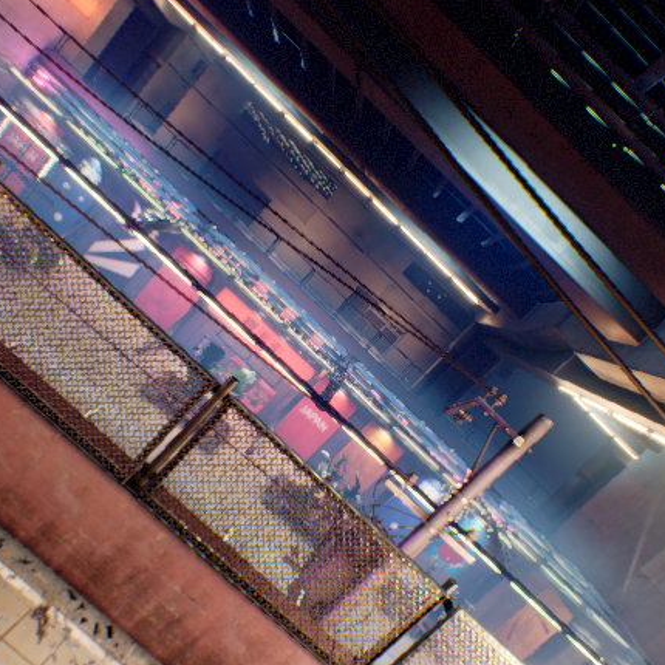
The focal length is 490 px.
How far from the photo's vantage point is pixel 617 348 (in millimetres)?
15103

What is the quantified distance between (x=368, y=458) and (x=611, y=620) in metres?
13.3

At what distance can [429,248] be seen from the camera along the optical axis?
101 ft

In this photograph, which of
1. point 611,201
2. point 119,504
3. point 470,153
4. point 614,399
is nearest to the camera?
point 119,504

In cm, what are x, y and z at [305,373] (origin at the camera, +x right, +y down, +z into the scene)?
(-146, 234, 2702)

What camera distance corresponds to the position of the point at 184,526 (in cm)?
394

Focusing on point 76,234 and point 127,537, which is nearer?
point 127,537

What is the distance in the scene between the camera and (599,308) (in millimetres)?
14592

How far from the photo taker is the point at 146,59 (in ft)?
118

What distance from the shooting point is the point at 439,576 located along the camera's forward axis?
27.6 metres

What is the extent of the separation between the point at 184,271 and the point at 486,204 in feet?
37.4

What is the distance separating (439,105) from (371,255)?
32.7 meters

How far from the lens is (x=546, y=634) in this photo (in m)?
20.8

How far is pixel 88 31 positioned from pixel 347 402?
24490mm

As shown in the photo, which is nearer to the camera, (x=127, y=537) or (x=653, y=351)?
(x=127, y=537)

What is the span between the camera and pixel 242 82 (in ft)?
153

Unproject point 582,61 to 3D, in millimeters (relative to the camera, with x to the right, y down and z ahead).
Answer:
(4312, -4627, 8888)

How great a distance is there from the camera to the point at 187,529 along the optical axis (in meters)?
3.94

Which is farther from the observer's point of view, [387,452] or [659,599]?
[387,452]

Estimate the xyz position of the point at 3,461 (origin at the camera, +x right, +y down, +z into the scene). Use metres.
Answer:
(-2.71, 1.08, 4.04)

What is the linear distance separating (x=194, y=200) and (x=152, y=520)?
25.2 m

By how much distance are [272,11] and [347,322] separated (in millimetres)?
28197

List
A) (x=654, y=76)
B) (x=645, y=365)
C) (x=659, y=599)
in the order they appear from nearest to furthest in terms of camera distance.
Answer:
(x=654, y=76) → (x=645, y=365) → (x=659, y=599)
